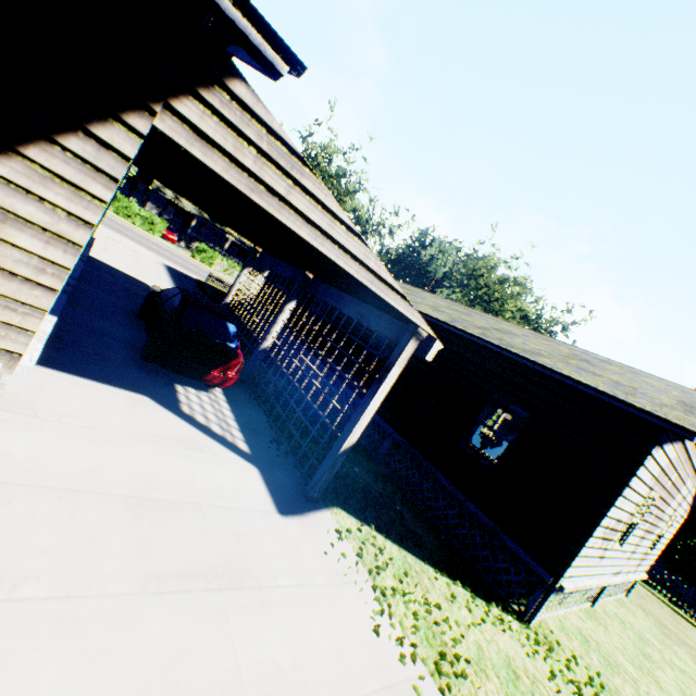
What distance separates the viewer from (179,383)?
7711 millimetres

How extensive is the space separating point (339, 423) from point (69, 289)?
27.6 feet

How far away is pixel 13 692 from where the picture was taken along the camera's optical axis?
222 cm

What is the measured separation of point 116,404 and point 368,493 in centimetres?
545

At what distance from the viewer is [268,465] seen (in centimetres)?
663

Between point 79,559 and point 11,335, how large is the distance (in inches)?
84.8

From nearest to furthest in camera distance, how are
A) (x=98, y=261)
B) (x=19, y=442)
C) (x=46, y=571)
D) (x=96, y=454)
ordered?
(x=46, y=571), (x=19, y=442), (x=96, y=454), (x=98, y=261)

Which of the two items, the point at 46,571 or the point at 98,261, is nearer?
the point at 46,571

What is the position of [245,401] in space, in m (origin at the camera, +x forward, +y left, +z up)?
(8.91, 2.63, -1.38)

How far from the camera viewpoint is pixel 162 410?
20.6ft

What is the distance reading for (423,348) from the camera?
634 centimetres

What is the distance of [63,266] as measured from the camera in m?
3.22

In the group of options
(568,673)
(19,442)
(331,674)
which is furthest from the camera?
(568,673)

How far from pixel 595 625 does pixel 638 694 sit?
1933mm

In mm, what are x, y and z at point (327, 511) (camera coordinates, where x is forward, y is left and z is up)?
(6363, 368, -2993)

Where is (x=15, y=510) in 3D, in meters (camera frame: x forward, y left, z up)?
(3.25, 3.10, -1.52)

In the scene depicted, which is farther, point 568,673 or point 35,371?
point 568,673

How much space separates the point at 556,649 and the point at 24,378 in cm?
1012

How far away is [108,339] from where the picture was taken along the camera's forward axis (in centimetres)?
764

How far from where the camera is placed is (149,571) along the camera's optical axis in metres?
3.45

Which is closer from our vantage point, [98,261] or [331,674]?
[331,674]

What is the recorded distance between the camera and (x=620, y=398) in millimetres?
5879

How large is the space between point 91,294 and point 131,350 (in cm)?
331
